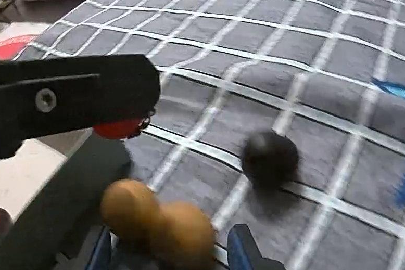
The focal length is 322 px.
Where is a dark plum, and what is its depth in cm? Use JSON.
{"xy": [269, 157], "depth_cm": 12.9}
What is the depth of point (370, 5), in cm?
20.5
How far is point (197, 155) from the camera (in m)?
0.161
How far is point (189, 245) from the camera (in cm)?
11.6
